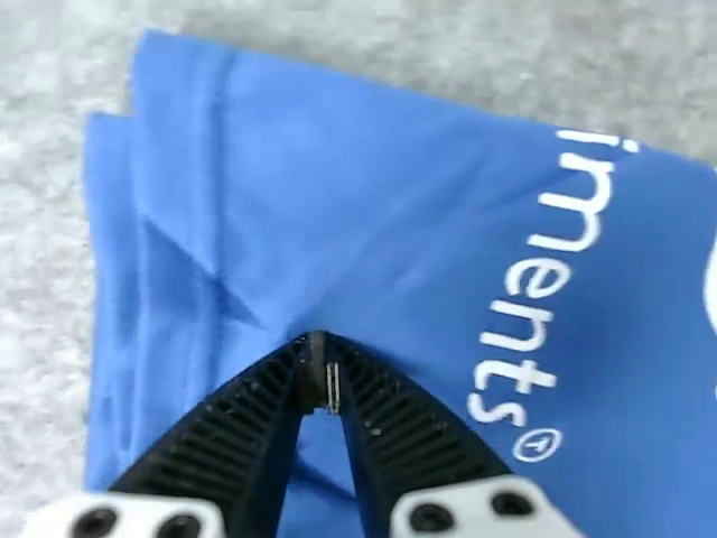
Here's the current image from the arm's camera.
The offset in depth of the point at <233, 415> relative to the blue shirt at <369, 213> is -0.024 m.
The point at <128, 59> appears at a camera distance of 0.120 m.
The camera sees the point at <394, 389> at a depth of 0.107 m.
